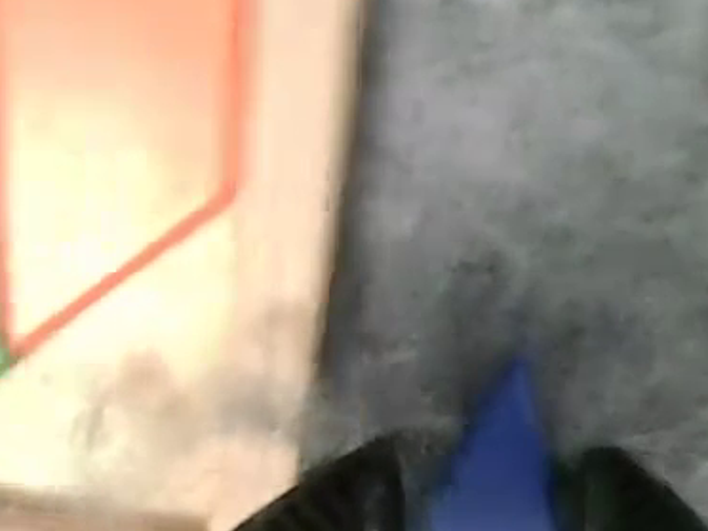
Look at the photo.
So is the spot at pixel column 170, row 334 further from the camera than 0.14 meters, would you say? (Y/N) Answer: N
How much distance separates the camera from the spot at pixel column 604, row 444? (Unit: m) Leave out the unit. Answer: 0.113
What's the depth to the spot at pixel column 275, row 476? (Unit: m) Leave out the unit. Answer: 0.112
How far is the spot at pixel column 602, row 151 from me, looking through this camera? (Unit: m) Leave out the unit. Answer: 0.099
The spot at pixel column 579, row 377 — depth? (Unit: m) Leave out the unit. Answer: 0.110
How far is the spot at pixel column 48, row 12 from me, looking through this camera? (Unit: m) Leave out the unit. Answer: 0.095
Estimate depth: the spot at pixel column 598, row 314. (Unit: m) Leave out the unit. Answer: 0.106
